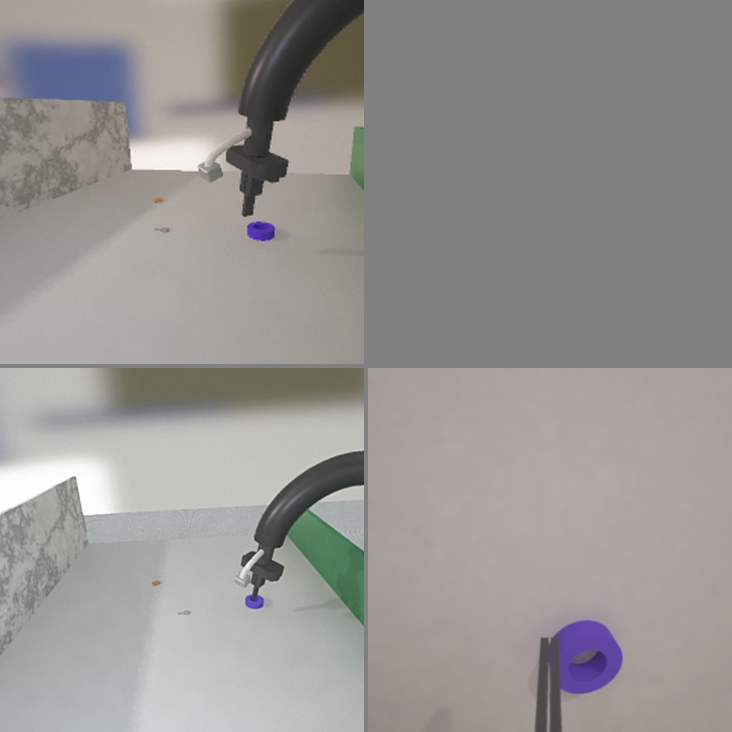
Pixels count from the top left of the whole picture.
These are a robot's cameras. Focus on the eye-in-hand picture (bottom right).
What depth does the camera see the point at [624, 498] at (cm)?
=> 17.9cm.
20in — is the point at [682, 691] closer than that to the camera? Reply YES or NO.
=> YES.
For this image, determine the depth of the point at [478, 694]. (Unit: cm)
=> 21.6cm.
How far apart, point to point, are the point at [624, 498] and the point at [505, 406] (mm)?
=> 96mm.
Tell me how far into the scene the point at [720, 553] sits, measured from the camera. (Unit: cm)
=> 21.2cm.
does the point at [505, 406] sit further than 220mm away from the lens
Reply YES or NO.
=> NO.
